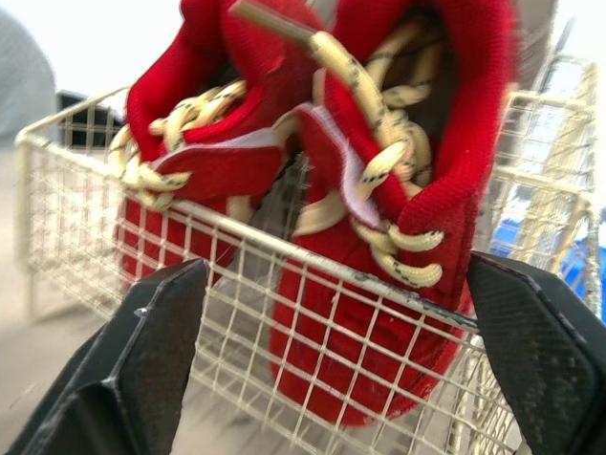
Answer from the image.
depth of point <209, 377>
around 19.7 cm
Quick one: depth of point <516, 273>?
around 7.7 cm
Could you check if point <65, 301> is closer to the camera than 10 cm? Answer yes or no.
no
the camera and point <237, 143> more than 30 cm apart? Answer yes or no.
no
Using depth, how far is point <516, 273> from point <542, 414>?
around 2.6 cm
At what distance from the camera does point <542, 414> appear?
around 6.7 cm
What's the depth of point <163, 80> in this frame?
around 14.4 cm
Estimate the real-world distance between point <237, 143> and point <300, 327>.
around 7.2 cm
